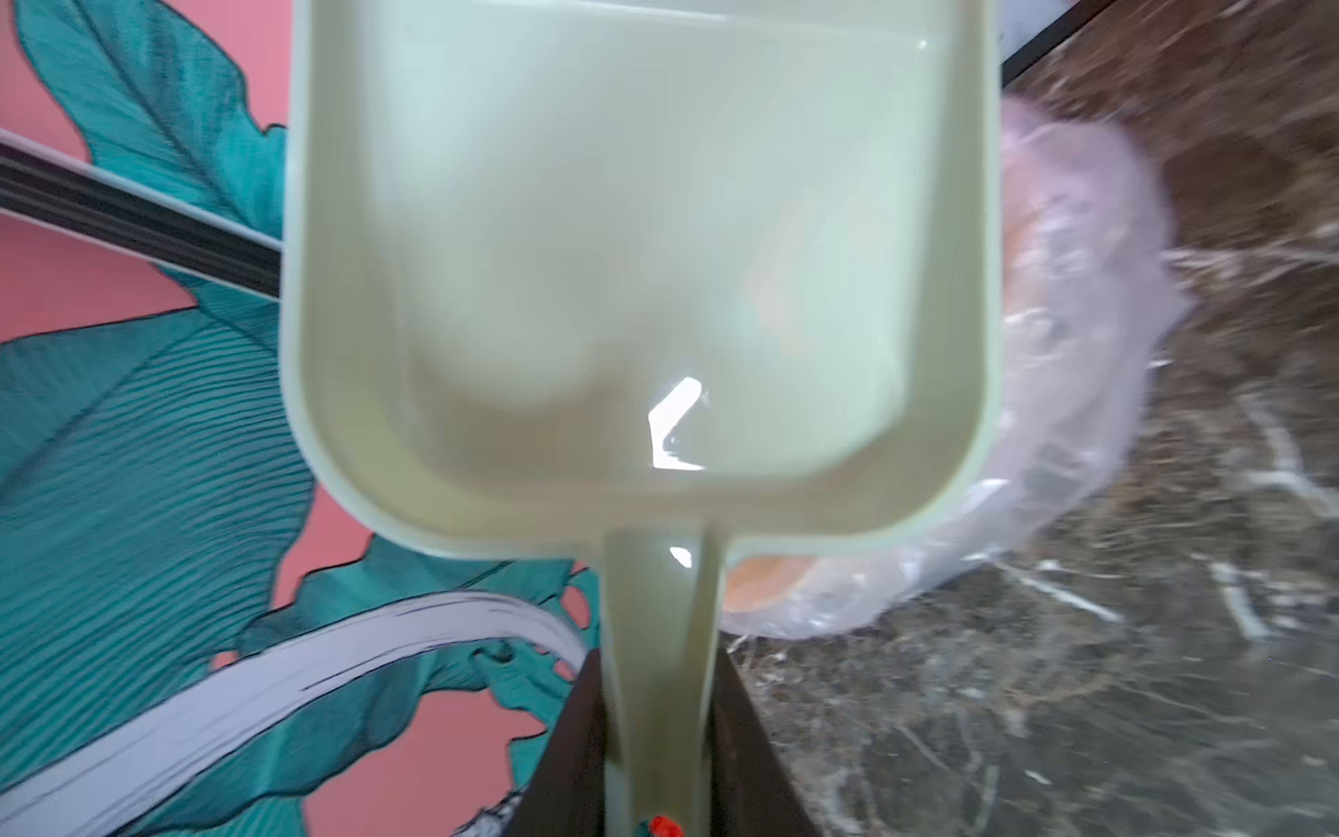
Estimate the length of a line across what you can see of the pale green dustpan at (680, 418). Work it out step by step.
Real span ~ 11.1 cm
Endpoints: (290, 418), (994, 418)
Apparent span = 994 - 290 = 704 px
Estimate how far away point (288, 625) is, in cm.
33.9
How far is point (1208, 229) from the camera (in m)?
0.31
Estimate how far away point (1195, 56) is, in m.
0.33
